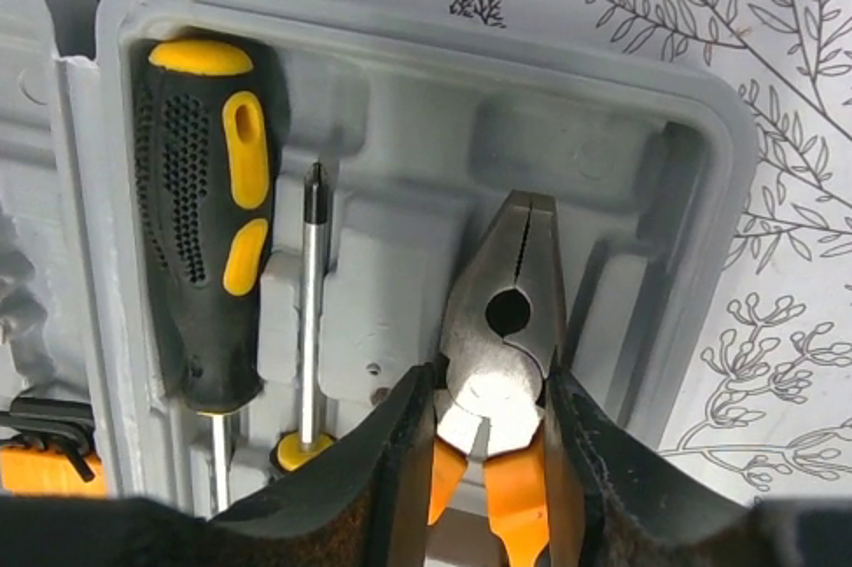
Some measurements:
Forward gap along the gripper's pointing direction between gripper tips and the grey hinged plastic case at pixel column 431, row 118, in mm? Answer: 37 millimeters
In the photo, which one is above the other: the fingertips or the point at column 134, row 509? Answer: The fingertips
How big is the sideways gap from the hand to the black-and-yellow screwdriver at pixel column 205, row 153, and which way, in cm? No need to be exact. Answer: 6 centimeters left
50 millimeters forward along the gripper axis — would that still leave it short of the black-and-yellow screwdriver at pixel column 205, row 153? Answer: No
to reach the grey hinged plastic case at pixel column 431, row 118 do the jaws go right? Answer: No
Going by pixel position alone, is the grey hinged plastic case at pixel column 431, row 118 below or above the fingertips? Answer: Above
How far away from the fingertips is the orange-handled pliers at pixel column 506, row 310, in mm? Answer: 19 millimeters
